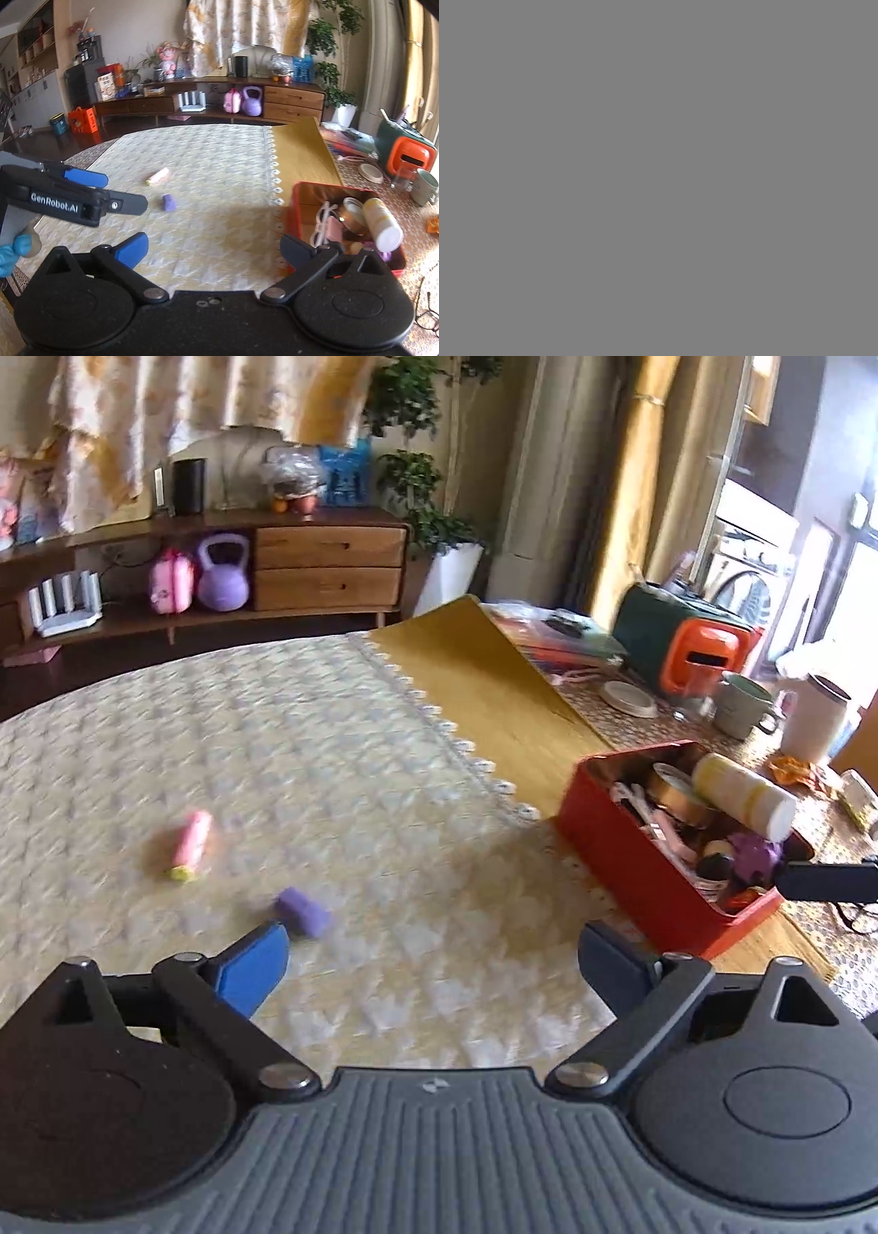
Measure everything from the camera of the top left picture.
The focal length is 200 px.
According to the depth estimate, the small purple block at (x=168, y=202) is 15.1 inches from the camera.
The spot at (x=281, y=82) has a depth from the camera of 60.9 inches.
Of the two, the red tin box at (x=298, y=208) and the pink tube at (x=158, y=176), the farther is the pink tube.
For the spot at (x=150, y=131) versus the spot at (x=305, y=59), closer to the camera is the spot at (x=150, y=131).
